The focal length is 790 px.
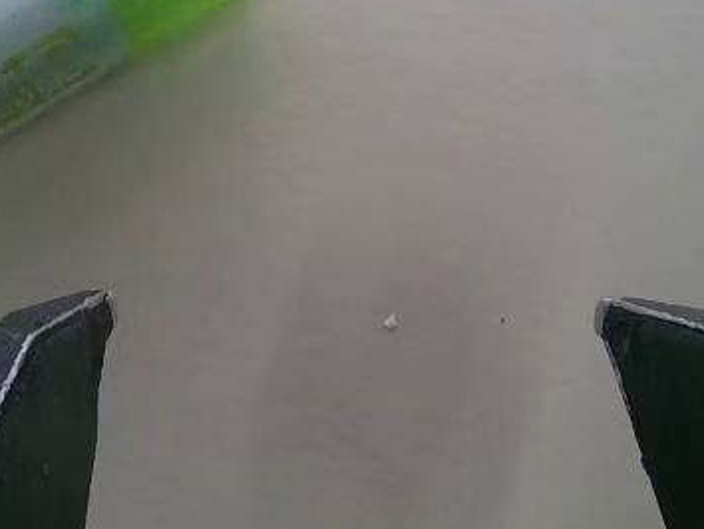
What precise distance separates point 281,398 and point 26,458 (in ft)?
0.234

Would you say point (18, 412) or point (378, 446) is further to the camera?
point (378, 446)

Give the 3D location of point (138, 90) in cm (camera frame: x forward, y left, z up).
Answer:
(16.7, 4.7, 3.8)

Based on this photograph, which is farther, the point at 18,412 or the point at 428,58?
the point at 428,58

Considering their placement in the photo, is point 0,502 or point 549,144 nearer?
point 0,502

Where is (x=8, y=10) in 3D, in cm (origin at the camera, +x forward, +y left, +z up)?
(15.6, 7.1, 5.3)

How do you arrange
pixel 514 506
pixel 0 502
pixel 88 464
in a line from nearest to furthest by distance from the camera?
pixel 0 502, pixel 88 464, pixel 514 506

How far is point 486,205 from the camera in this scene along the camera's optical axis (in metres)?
0.154

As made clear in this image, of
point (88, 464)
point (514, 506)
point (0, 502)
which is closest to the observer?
point (0, 502)

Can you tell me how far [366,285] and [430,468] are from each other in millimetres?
35

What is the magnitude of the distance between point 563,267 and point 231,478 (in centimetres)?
7.0

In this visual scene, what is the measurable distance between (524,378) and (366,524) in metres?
0.036

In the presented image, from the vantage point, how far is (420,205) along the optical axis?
6.07 inches

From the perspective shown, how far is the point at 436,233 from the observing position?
15.1cm

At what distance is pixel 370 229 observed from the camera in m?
0.152

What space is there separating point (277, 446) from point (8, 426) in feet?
0.236

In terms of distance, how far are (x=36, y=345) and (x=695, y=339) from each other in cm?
6.7

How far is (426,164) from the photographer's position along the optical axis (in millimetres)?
158

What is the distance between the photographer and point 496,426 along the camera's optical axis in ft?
0.441

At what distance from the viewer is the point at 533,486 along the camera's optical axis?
0.129m

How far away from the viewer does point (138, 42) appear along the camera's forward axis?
16.7 cm

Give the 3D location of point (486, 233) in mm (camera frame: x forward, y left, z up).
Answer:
(151, -25, 6)

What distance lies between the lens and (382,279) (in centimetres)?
14.7
